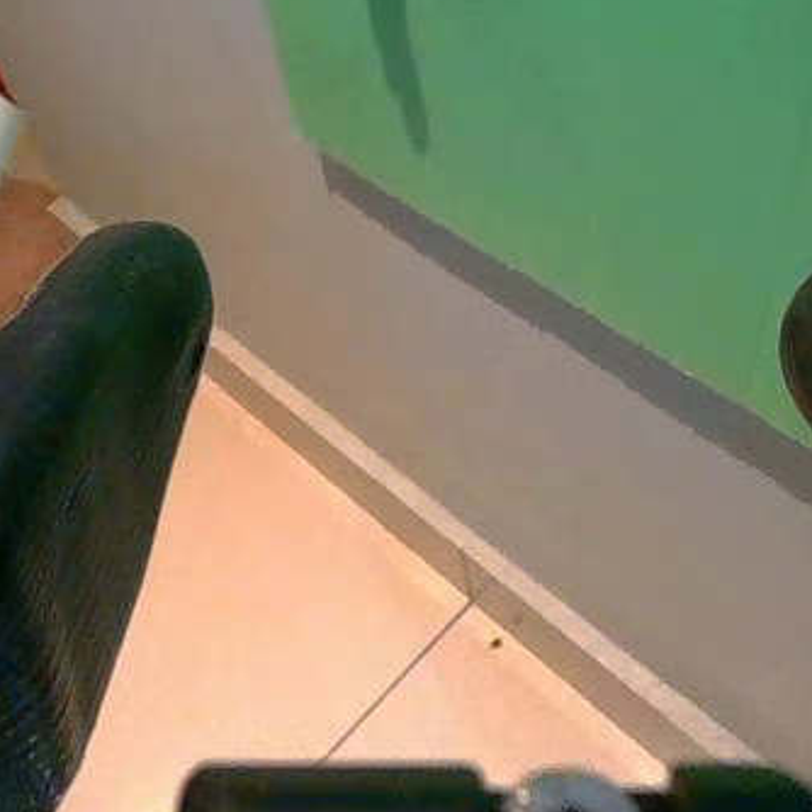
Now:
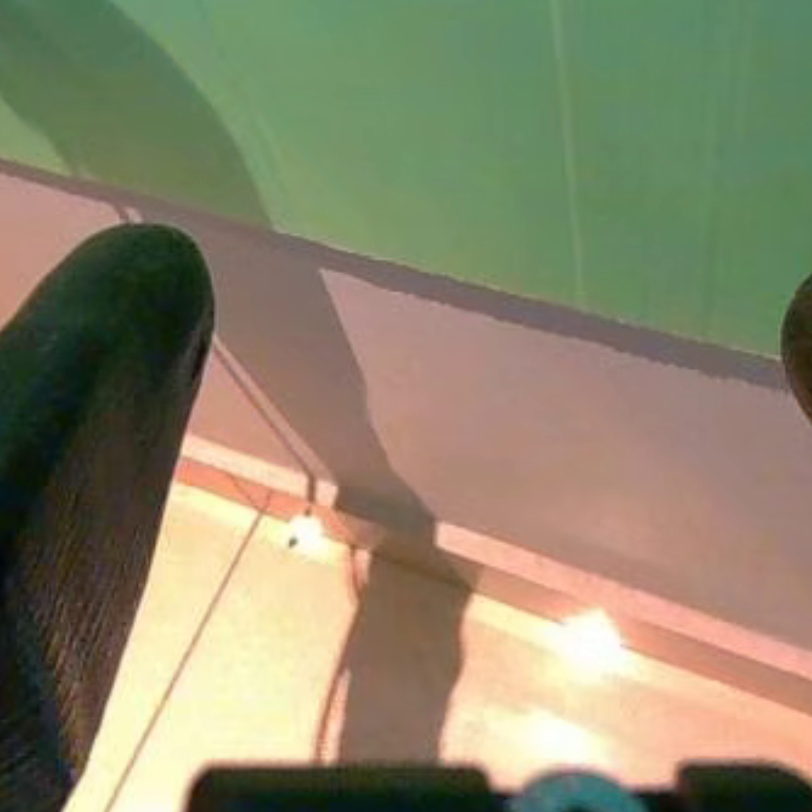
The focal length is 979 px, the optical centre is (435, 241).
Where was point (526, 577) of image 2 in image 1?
hidden
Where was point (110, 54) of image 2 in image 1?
[647, 179]
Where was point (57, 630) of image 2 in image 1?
on the gripper
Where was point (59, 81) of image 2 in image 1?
[565, 181]
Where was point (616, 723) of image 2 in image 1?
out of view
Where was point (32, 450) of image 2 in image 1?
on the gripper
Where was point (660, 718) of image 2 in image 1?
out of view
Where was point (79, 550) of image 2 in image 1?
on the gripper
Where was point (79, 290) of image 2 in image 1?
on the gripper
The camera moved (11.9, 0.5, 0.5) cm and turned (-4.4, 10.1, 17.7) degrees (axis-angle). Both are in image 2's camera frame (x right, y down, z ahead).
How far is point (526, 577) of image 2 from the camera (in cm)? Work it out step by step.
In image 1: hidden, so can't triangulate
Depth ~ 71.0 cm
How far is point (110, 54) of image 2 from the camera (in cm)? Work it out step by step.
In image 1: (647, 179)
Lens distortion: small
Without the rotation = (647, 179) rotated by (4.4, -10.1, -17.7) degrees = (435, 71)
Shift in x = 435 - 110 = 325 px
Pixels from centre = 435 - 435 = 0 px
Depth = (focal length * move right - pixels from centre * move ahead) / shift = (979 * 11.9 - 0 * 0.5) / 325 = (11650.1 - 0) / 325 = 11650.1 / 325 = 35.8 cm
